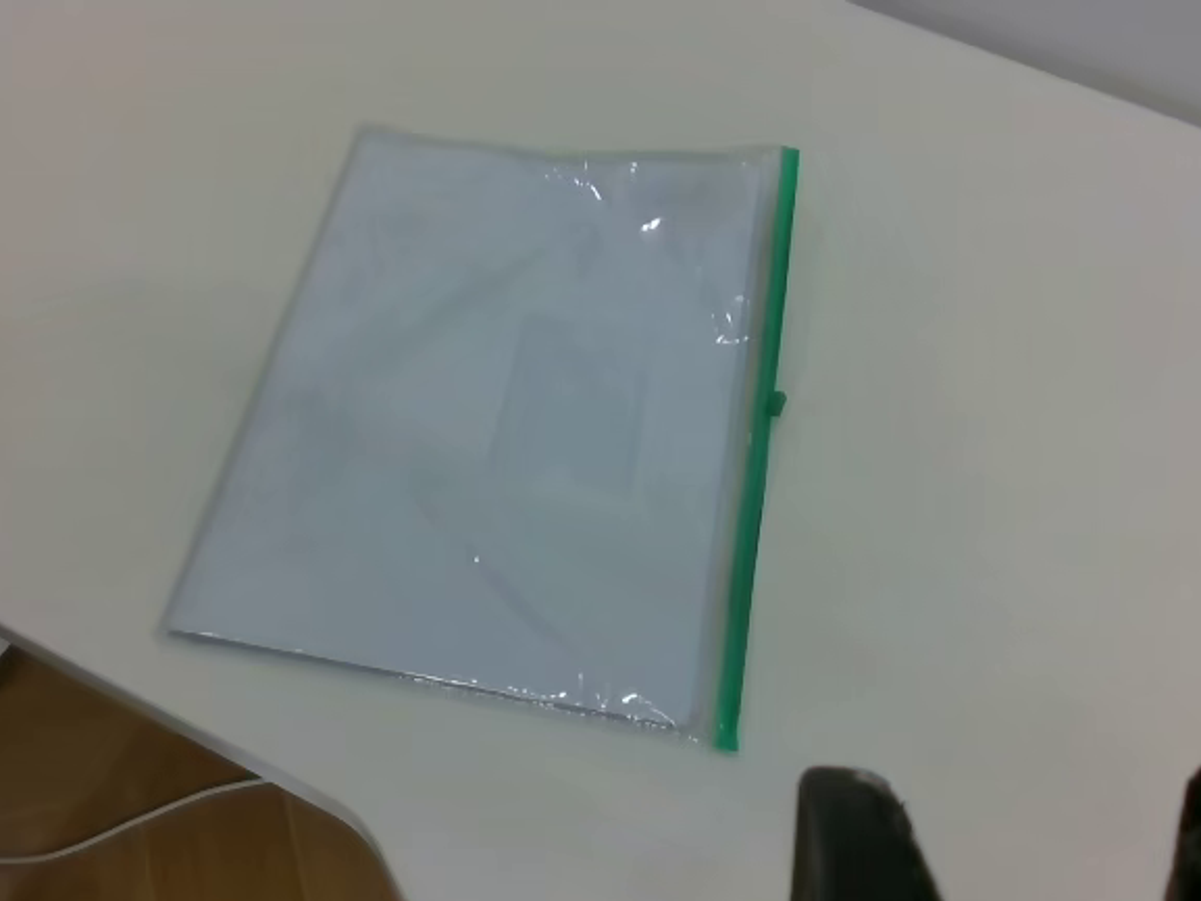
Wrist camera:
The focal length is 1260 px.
Estimate the bag's real width, not how big it looks in the image. 24 centimetres
